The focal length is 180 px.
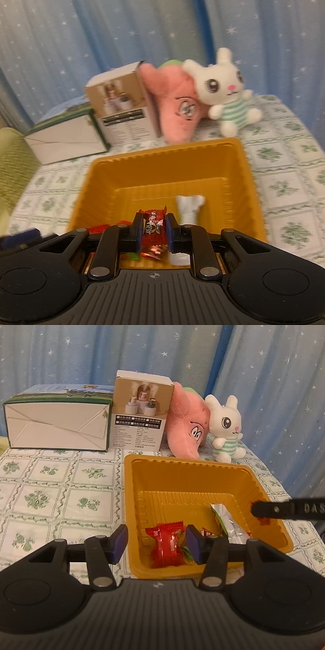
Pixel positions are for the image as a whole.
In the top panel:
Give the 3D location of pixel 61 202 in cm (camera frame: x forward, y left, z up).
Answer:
(38.1, 23.2, -9.1)

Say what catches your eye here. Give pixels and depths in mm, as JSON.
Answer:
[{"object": "pale blue star-print curtain", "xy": [105, 37], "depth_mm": 594}, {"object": "white plush rabbit", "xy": [225, 88], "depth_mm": 341}]

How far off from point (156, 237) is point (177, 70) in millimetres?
378

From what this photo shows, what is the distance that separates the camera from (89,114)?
1.356ft

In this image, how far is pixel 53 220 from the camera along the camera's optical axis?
0.35 metres

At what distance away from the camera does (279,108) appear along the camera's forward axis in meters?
0.44

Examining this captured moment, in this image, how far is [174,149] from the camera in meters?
0.30

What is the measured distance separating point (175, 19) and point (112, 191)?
489 millimetres

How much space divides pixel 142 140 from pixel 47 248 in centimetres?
41.9

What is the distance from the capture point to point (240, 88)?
13.79 inches

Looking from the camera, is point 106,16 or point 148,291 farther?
point 106,16

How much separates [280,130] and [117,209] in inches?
15.55

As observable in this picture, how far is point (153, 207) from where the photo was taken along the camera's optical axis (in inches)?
12.28

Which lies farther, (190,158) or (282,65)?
(282,65)

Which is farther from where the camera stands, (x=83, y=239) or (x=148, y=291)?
(x=83, y=239)

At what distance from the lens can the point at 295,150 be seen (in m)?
0.32

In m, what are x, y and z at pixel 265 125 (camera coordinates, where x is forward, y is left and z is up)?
(0.399, -0.249, 0.092)

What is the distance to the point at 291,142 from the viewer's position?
13.08 inches
